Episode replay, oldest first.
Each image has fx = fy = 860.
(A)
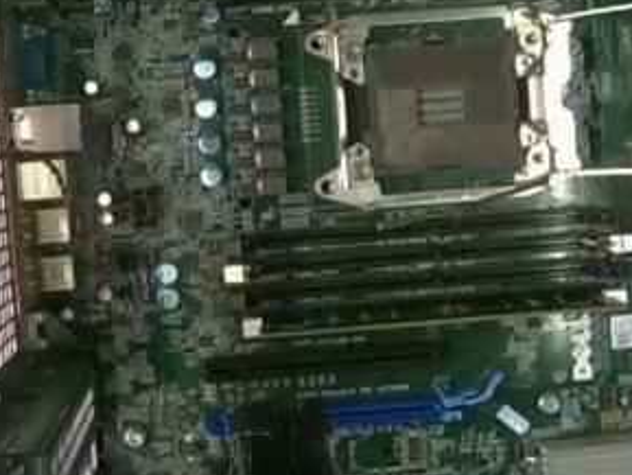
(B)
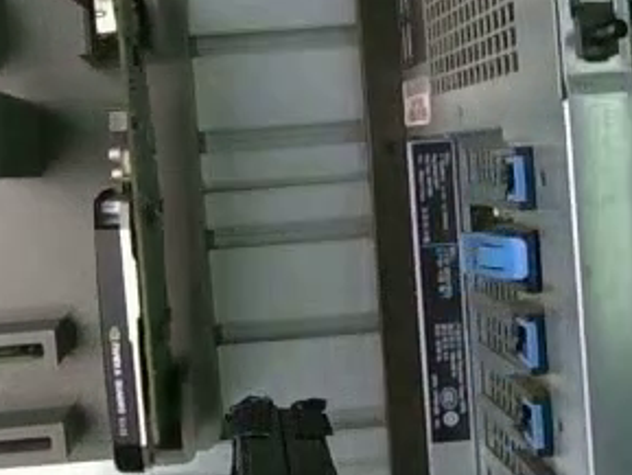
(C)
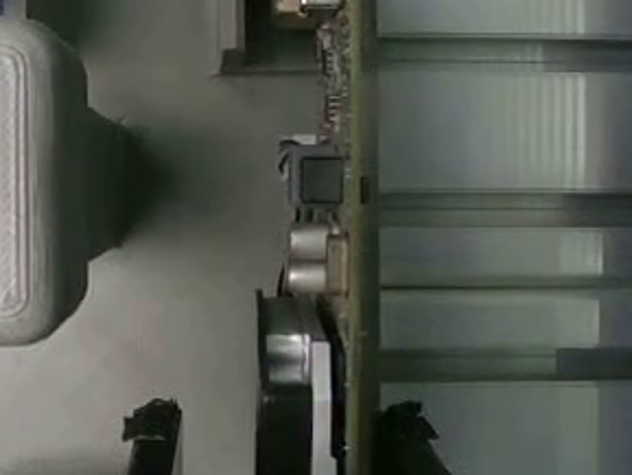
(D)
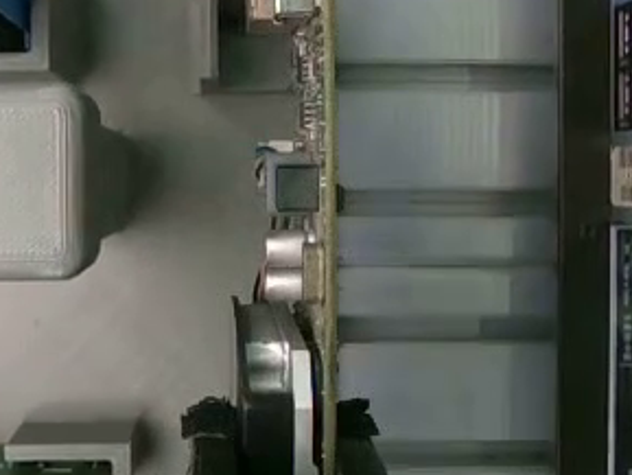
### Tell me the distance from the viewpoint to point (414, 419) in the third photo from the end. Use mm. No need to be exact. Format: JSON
{"result_mm": 353}

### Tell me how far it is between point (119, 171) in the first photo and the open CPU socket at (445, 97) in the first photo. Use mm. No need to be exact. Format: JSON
{"result_mm": 131}

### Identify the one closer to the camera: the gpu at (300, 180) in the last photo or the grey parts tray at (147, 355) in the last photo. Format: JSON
{"result": "gpu"}

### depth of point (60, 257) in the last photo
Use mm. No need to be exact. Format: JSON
{"result_mm": 122}

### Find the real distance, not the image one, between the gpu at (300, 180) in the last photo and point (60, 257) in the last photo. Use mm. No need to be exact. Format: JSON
{"result_mm": 45}

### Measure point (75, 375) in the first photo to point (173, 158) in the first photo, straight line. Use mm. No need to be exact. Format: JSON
{"result_mm": 90}

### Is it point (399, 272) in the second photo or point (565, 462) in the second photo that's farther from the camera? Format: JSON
{"result": "point (399, 272) in the second photo"}

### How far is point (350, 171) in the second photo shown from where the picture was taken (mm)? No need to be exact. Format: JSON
{"result_mm": 358}

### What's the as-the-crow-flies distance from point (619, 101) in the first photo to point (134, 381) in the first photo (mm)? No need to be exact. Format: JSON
{"result_mm": 222}

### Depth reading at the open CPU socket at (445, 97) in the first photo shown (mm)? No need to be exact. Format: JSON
{"result_mm": 341}

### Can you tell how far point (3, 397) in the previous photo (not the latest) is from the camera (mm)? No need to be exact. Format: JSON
{"result_mm": 210}

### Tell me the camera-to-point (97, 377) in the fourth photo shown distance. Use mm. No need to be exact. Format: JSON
{"result_mm": 264}

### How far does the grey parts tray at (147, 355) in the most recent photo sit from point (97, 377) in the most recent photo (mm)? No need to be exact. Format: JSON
{"result_mm": 17}

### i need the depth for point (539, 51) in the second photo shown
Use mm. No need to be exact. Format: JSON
{"result_mm": 203}

